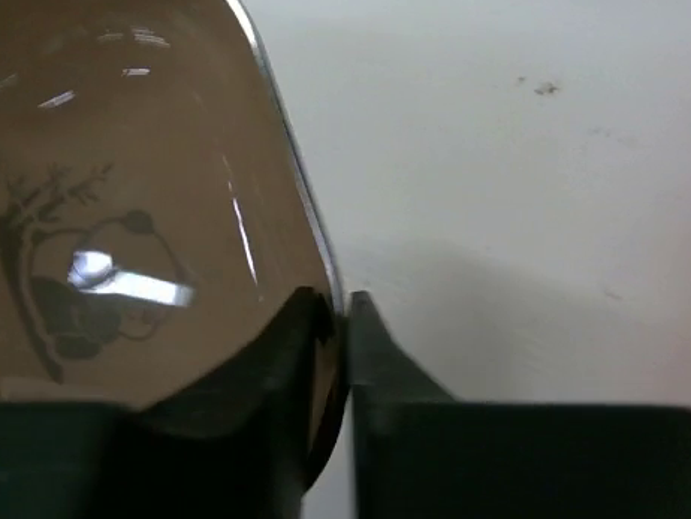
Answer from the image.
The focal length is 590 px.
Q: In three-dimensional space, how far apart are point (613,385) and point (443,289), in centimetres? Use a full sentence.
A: Measured point to point, point (613,385) and point (443,289) are 8.8 centimetres apart.
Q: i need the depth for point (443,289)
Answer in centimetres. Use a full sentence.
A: Along the camera's viewing axis, point (443,289) is 29.5 centimetres out.
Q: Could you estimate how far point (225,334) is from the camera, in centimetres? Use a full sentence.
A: The estimated depth of point (225,334) from the camera is 17.0 centimetres.
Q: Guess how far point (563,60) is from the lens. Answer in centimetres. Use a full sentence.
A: The z-distance from the camera to point (563,60) is 31.6 centimetres.
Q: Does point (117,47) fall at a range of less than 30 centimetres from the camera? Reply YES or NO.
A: YES
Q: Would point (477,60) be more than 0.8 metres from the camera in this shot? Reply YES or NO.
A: NO
